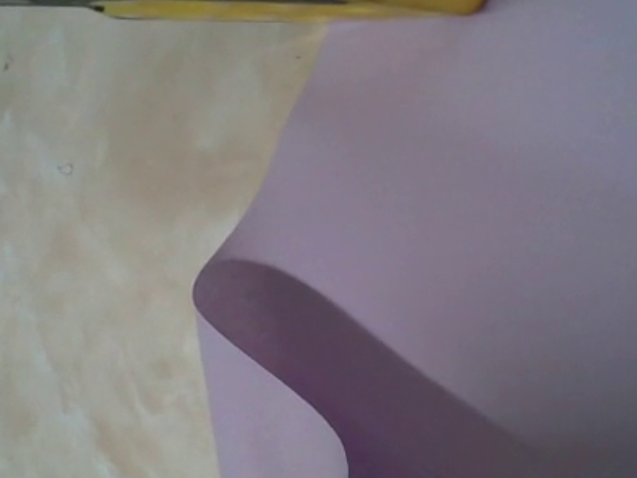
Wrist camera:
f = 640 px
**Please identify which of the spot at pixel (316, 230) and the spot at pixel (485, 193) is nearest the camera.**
the spot at pixel (485, 193)

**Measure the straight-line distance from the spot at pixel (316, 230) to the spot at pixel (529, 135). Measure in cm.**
4.5 centimeters

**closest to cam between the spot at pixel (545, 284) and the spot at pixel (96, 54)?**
the spot at pixel (545, 284)

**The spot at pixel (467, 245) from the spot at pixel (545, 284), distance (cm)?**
1.5 centimeters

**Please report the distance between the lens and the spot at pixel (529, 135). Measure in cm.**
10.2 centimeters

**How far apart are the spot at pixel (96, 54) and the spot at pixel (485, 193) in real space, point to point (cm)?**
12.8 centimeters

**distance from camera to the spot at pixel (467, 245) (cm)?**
10.6 centimeters

